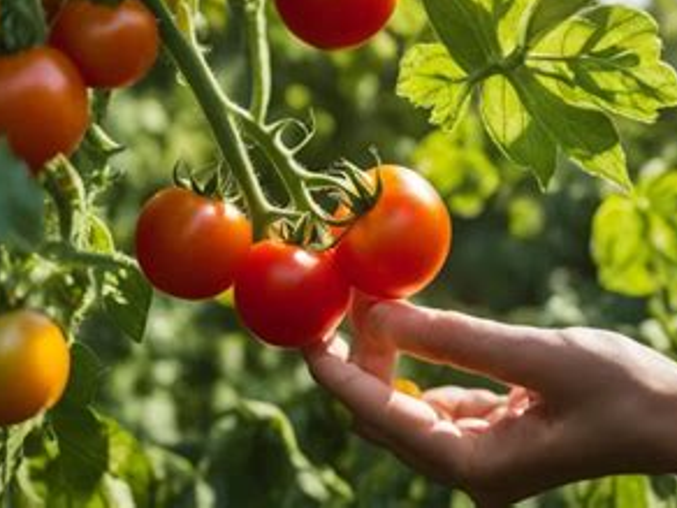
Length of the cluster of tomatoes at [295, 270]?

about 121 mm

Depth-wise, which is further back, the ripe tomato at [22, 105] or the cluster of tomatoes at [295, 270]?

the cluster of tomatoes

